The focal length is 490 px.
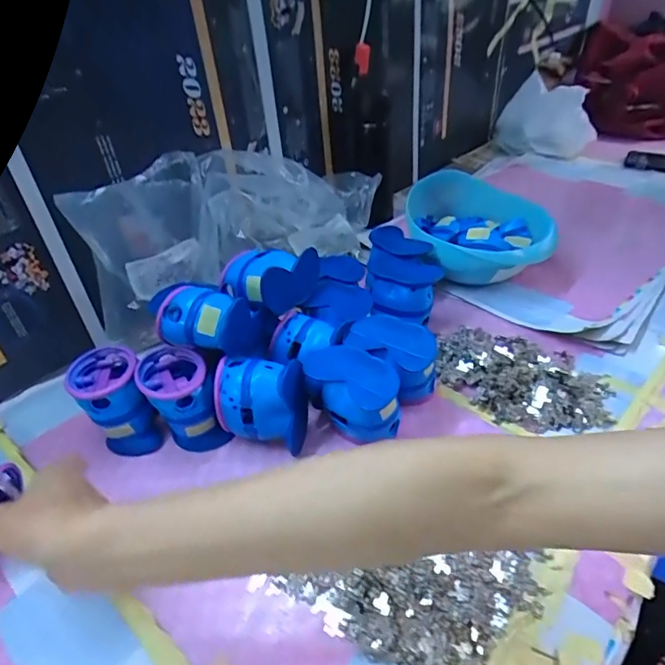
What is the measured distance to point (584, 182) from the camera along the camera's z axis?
3.321ft

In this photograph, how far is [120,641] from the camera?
0.365 metres

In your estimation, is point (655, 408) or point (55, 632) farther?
point (655, 408)

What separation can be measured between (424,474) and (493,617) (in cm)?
16.6

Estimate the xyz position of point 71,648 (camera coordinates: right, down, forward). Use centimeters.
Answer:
(-19.2, 23.3, 36.4)

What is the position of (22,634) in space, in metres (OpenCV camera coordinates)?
(-0.235, 0.229, 0.374)

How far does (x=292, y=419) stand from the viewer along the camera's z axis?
1.560 ft

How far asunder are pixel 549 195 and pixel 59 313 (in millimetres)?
933

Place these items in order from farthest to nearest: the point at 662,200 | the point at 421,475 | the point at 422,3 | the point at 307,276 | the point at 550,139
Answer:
1. the point at 550,139
2. the point at 662,200
3. the point at 422,3
4. the point at 307,276
5. the point at 421,475

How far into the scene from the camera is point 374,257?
674mm

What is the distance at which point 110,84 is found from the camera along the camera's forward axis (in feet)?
1.732

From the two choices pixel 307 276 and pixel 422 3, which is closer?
pixel 307 276

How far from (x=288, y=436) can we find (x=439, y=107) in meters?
0.813

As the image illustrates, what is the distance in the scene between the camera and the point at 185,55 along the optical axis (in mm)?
577

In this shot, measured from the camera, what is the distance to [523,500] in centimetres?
26.0

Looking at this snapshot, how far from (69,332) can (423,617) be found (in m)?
0.509

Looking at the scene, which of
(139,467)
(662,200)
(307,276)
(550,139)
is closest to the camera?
(139,467)

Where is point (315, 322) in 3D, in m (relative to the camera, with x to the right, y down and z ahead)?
(-0.018, -0.011, 0.544)

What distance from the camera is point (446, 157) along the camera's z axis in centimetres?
110.9

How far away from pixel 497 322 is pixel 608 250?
1.880 ft

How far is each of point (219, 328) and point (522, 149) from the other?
3.007ft

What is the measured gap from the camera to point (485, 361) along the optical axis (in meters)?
0.562

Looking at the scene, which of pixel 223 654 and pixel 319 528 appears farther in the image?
pixel 223 654
